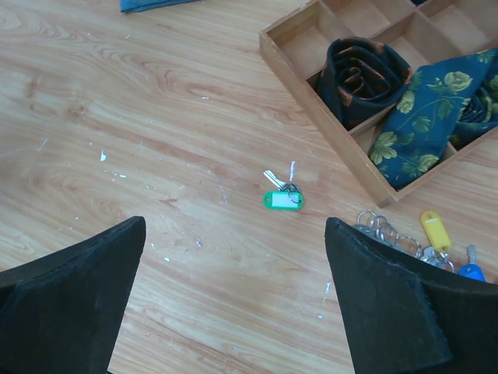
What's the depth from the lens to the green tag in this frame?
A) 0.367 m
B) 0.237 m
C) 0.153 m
A) 0.367 m
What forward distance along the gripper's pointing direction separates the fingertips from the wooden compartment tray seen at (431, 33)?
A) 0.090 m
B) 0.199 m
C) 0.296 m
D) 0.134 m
C) 0.296 m
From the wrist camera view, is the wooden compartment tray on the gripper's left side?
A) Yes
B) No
B) No
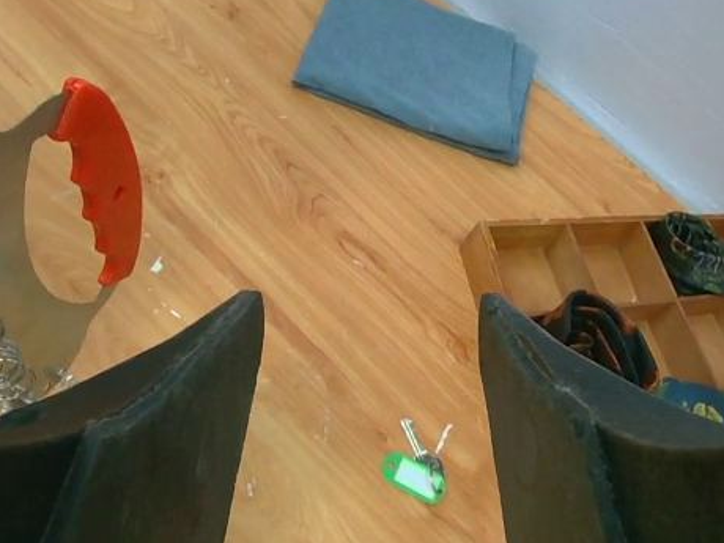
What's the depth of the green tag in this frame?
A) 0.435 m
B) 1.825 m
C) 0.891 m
A) 0.435 m
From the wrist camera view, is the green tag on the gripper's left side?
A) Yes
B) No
B) No
